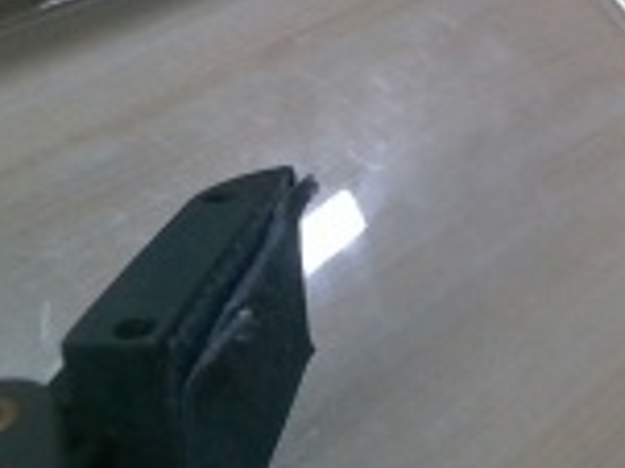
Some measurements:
A straight line from the surface at column 457, row 93 to the surface at column 291, row 358 would be 9.0 centimeters long.
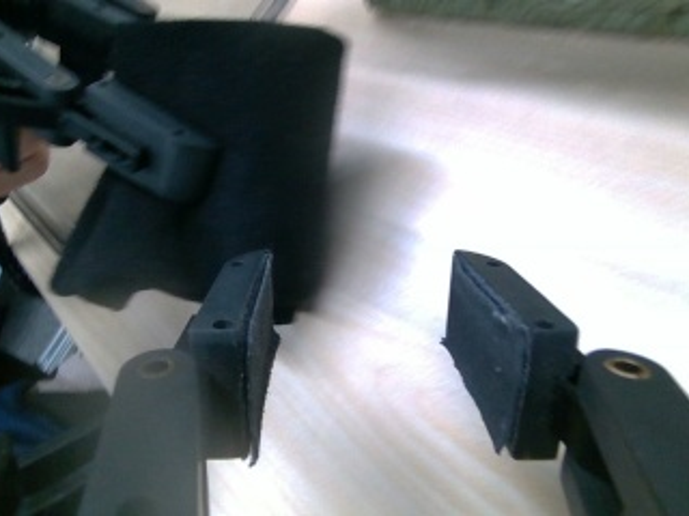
A straight line from the surface at column 543, row 486 to the surface at column 438, row 428 would be 2.7 centimeters long.
